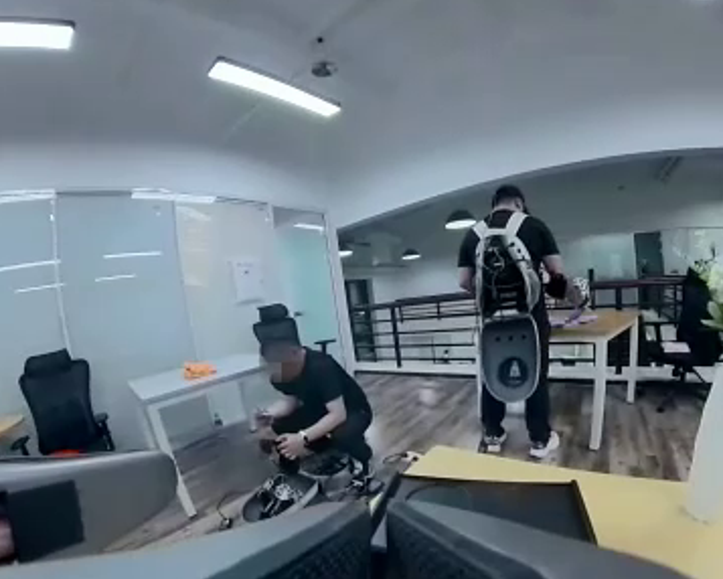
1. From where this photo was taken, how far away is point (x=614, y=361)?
7.4 ft.
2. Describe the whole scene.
Two people dressed in black are in an office with a wooden floor, glass partitions and long ceiling lights. One crouches beside some equipment on the floor, while the other stands at a table with their back to the camera, wearing a large pack with white straps. Tables and black office chairs stand around the room, and a dark railing runs behind the standing person.
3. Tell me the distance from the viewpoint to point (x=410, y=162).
11.2 ft.
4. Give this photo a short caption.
Two people working in a bright office
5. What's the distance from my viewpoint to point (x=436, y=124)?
10.3 ft.
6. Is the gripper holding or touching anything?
No, nothing can be seen held or touched by a gripper here.
